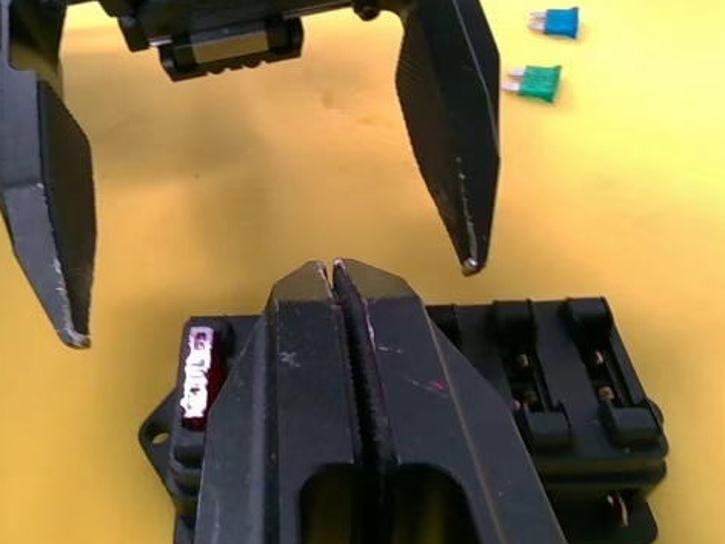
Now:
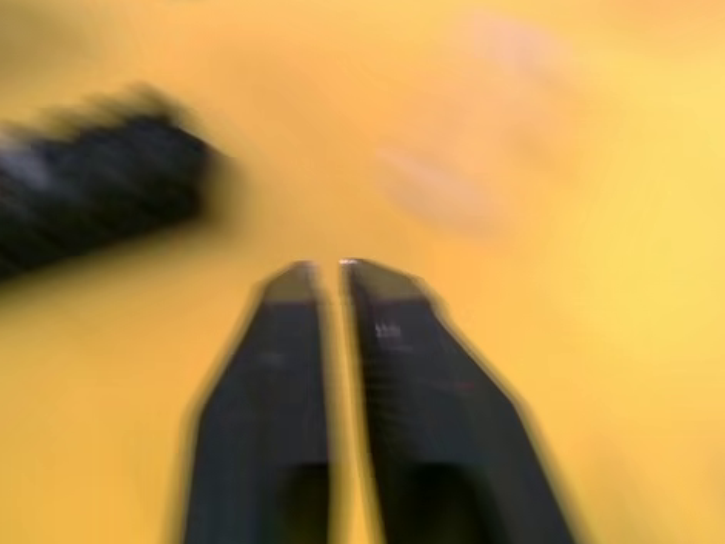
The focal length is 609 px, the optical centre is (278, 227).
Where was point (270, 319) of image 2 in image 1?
on the gripper
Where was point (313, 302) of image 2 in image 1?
on the gripper
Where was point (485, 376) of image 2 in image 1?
on the gripper
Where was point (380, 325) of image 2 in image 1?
on the gripper
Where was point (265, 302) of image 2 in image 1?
on the gripper
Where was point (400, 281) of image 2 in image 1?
on the gripper
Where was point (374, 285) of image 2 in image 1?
on the gripper
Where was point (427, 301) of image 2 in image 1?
on the gripper
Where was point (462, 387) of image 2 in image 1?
on the gripper
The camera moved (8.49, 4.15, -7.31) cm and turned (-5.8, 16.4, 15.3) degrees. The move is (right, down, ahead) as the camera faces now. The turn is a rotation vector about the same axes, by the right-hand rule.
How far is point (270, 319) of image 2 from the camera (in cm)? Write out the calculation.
Same point in image 1: it moves with the camera, so can't triangulate
Estimated depth ≈ 7.5 cm
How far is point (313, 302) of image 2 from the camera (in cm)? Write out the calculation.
Same point in image 1: it moves with the camera, so can't triangulate
Estimated depth ≈ 7.9 cm
